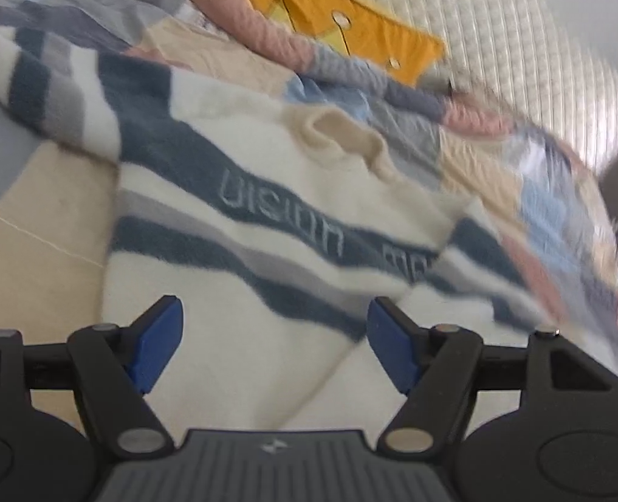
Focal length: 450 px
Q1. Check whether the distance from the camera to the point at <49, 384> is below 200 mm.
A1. Yes

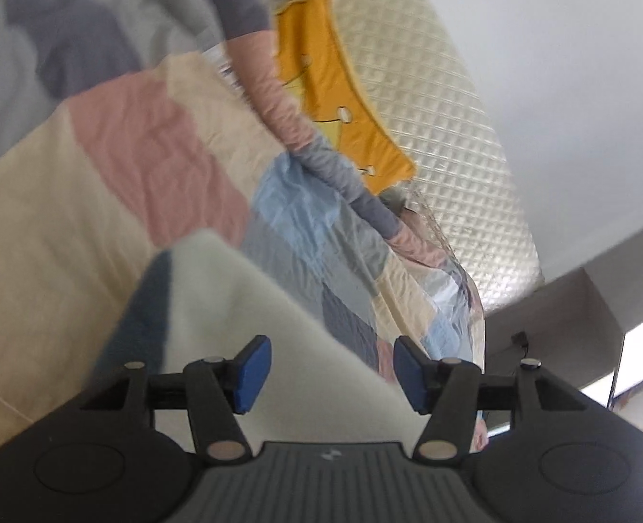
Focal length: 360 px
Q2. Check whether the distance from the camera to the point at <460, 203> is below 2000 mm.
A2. Yes

